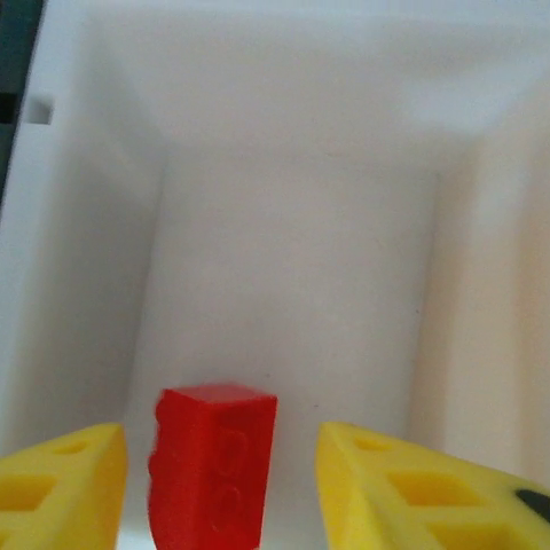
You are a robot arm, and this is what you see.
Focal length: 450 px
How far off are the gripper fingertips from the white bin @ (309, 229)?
It measures 9.0 centimetres.
